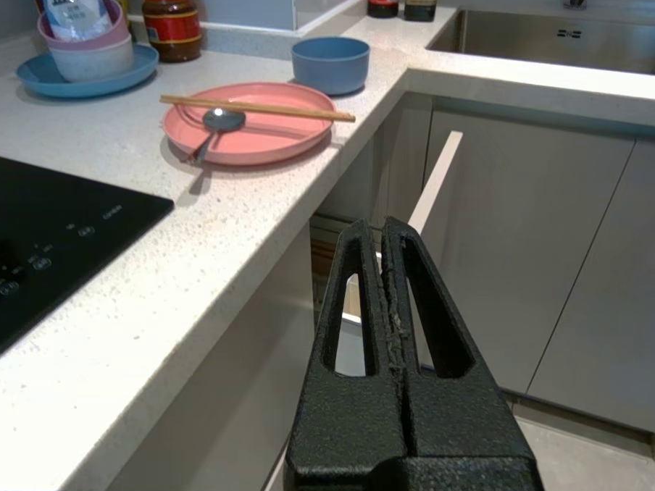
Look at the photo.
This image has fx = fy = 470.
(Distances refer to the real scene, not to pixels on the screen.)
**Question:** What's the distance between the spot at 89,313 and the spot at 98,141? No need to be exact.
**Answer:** Approx. 281 millimetres

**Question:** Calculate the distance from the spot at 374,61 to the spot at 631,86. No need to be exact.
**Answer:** Approx. 387 millimetres

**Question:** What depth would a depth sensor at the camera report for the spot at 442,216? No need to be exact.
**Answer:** Approx. 721 millimetres

